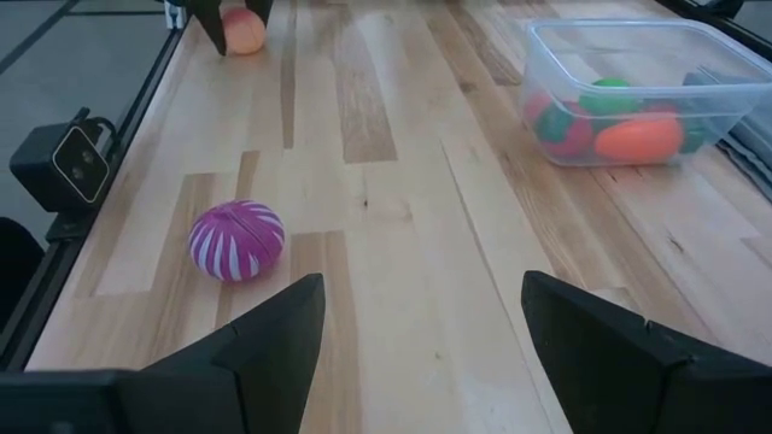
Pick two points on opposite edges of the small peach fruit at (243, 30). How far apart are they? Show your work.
Actual span: about 4.4 cm
Edges: (224, 33), (264, 28)
Apparent span = sqrt((264 - 224)^2 + (33 - 28)^2) = 40 px
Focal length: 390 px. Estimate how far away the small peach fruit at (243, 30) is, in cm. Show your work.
Depth = focal length * actual span / apparent span = 390 * 4.4 / 40 = 42.9 cm
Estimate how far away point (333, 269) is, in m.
0.262
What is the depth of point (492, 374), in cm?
21.9
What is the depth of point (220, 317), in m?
0.236
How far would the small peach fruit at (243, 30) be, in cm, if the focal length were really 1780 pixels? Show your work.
Depth = focal length * actual span / apparent span = 1780 * 4.4 / 40 = 195.8 cm
